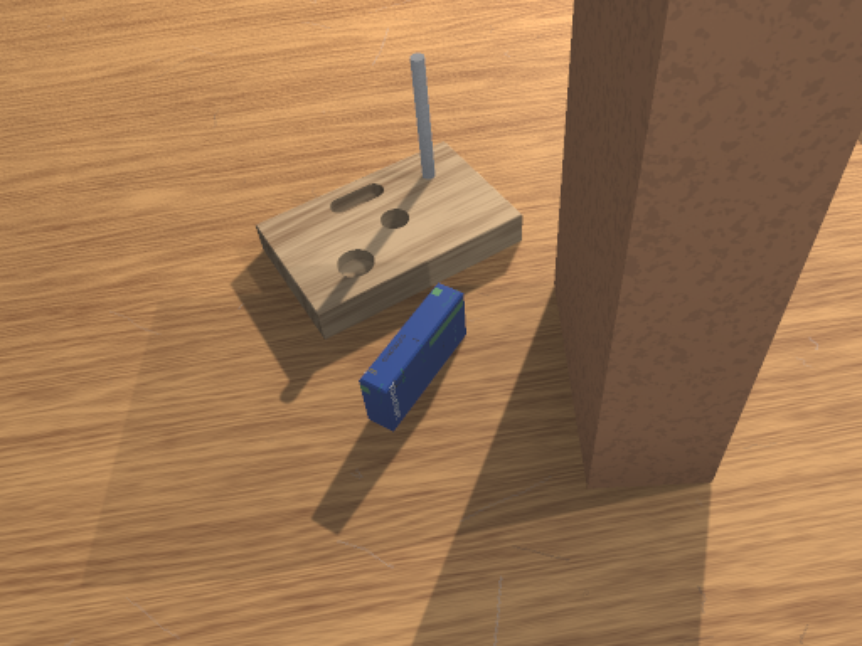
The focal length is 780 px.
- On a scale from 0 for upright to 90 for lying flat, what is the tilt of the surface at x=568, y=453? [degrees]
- about 90 deg
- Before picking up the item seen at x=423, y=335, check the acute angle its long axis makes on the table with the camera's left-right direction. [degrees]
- about 58 deg
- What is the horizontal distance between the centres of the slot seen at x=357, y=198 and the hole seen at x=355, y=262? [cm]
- about 4 cm
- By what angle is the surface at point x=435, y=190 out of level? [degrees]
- about 0 deg
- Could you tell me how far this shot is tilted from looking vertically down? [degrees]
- about 40 deg
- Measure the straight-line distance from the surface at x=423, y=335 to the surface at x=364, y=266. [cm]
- about 6 cm
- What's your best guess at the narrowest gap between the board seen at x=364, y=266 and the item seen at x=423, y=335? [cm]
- about 2 cm
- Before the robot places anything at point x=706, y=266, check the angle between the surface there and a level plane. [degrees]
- about 90 deg
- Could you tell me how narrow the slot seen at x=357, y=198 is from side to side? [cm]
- about 1 cm
